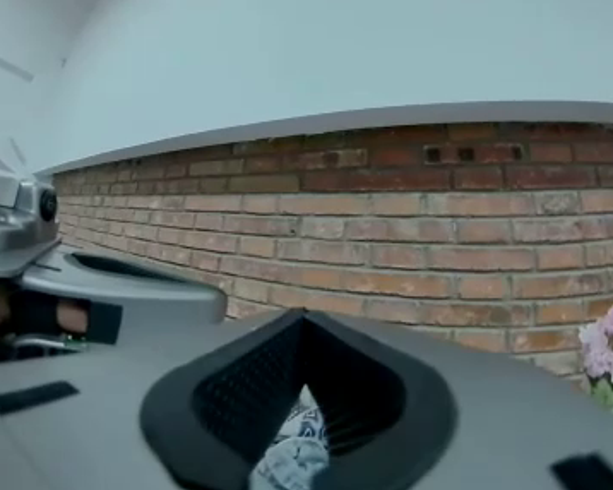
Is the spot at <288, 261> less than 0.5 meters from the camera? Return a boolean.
False
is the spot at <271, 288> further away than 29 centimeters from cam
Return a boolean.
True
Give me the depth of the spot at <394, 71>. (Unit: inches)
16.3 inches, roughly.
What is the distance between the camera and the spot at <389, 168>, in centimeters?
I'd estimate 55.6 centimeters.
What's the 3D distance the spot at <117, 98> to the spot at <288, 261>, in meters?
It comes to 0.949 meters.
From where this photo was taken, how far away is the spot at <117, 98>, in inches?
That's 31.4 inches.
